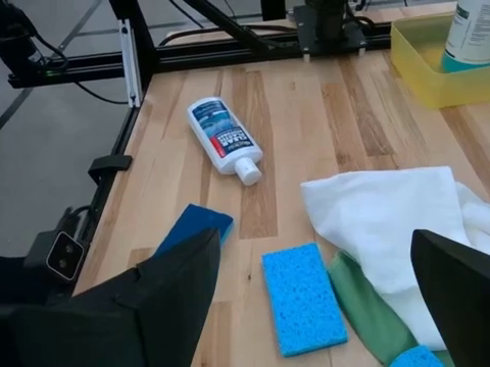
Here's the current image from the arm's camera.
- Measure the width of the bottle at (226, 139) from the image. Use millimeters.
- 66 millimeters.
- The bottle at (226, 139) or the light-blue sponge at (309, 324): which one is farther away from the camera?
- The bottle.
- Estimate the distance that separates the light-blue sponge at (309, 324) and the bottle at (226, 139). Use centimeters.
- 27.0 centimeters.
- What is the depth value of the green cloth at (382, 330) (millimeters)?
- 313 millimeters.
